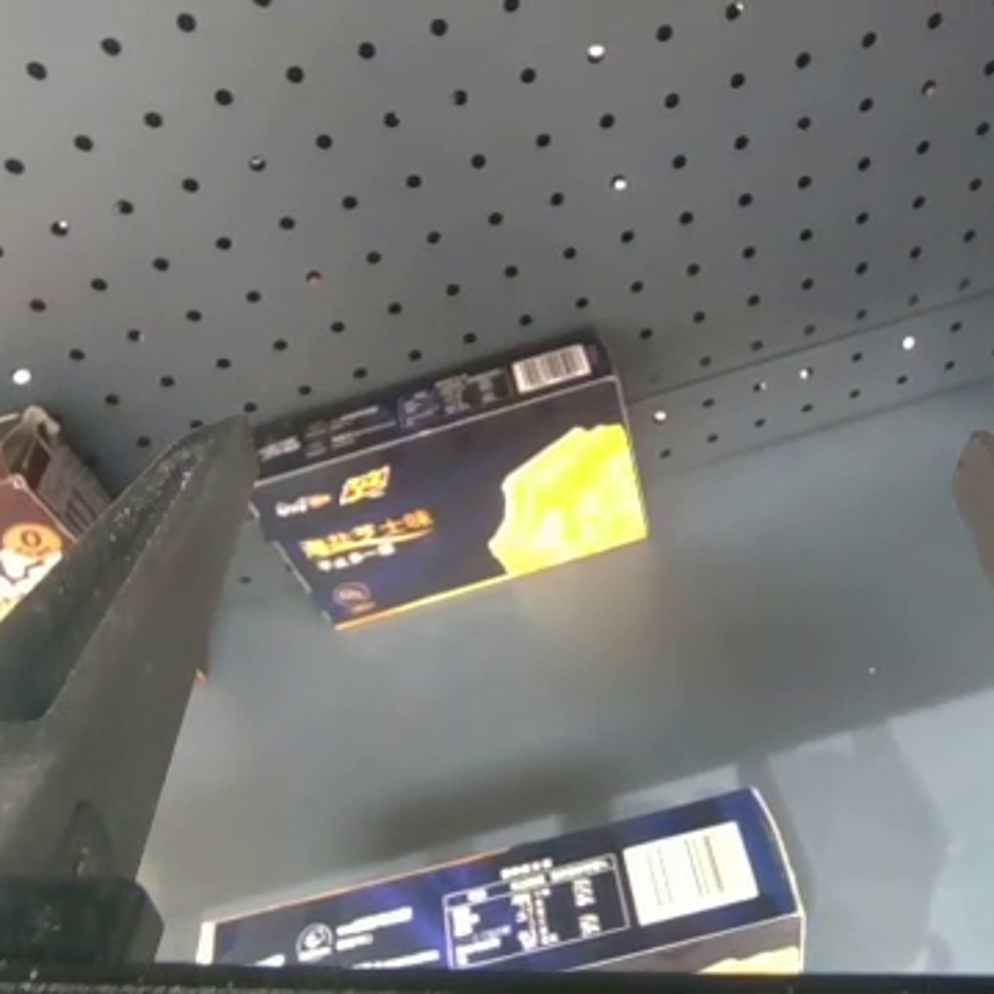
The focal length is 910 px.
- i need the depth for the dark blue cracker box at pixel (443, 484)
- 15.5 in
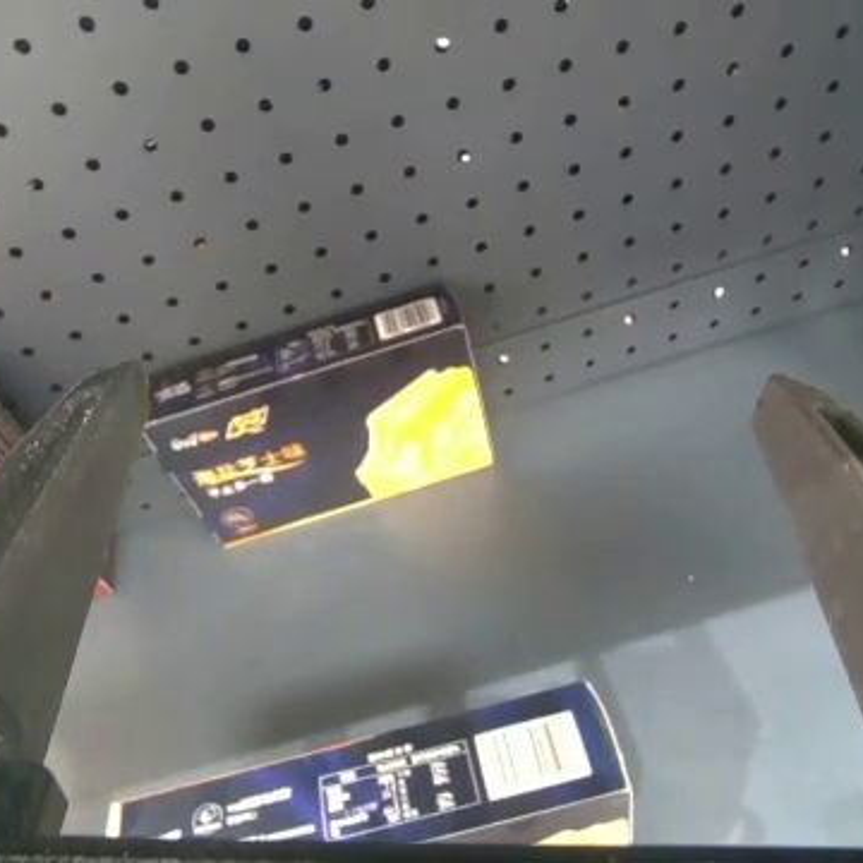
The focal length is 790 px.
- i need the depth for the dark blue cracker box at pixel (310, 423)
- 15.5 in
